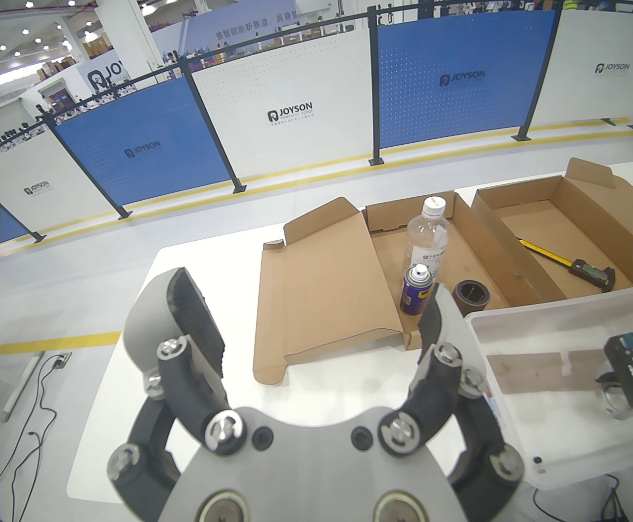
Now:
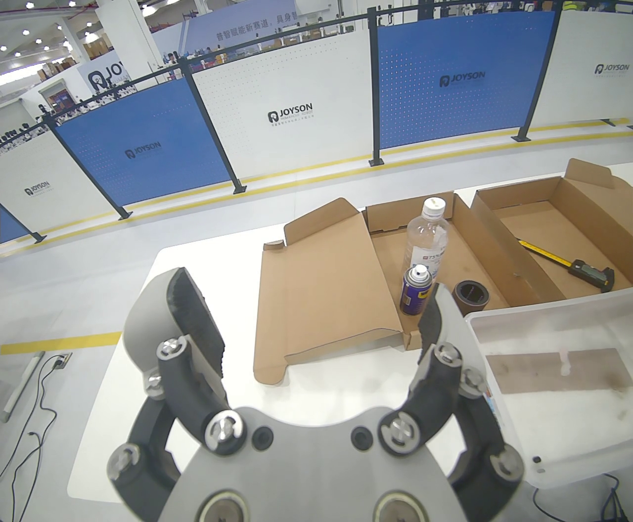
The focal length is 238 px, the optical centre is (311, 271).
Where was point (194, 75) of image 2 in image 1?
[193, 74]
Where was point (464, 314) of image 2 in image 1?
[464, 314]
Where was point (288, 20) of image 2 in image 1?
[287, 19]
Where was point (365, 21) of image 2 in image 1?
[365, 19]
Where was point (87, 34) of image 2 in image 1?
[86, 34]
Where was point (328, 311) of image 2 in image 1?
[328, 311]
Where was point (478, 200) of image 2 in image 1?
[479, 199]
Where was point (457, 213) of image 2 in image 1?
[457, 212]
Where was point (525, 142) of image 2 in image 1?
[525, 141]
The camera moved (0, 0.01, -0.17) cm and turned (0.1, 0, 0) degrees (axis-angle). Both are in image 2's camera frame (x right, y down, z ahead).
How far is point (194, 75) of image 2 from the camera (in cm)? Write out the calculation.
Same point in image 1: (193, 74)
Lens distortion: too large to triangulate
Depth by eye ≈ 185.6 cm
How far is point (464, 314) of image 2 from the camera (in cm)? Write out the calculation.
Same point in image 1: (464, 314)
Lens distortion: small
With the camera's turn undone = (464, 314) rotated by (-0.1, 0, 0) degrees = (464, 314)
Disparity in x = 464 − 464 = 0 px, too small to triangulate
Depth by eye ≈ 36.7 cm
